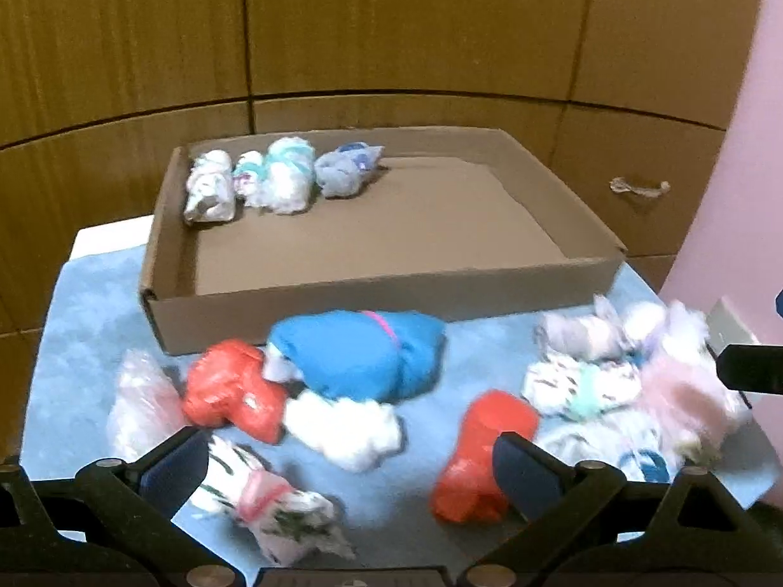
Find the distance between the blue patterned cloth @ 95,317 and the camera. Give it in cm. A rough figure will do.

About 28 cm

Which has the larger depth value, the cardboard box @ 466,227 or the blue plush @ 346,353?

The cardboard box

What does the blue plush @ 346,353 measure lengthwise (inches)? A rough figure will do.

About 3 in

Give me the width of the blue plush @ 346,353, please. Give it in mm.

About 40 mm

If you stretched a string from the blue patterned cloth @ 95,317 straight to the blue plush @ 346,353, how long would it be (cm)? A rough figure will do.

About 18 cm

